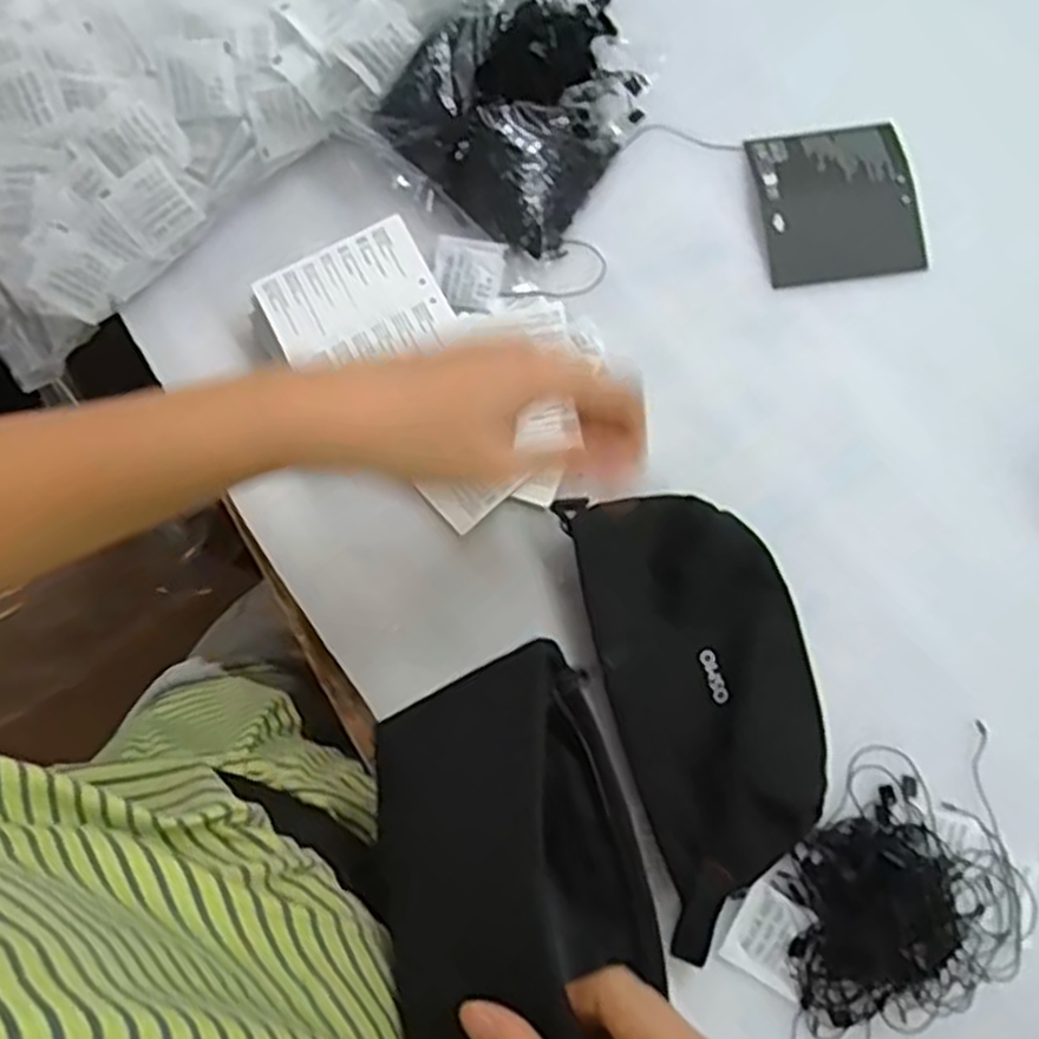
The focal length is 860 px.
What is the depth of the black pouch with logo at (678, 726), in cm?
42.2
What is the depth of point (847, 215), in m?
0.491
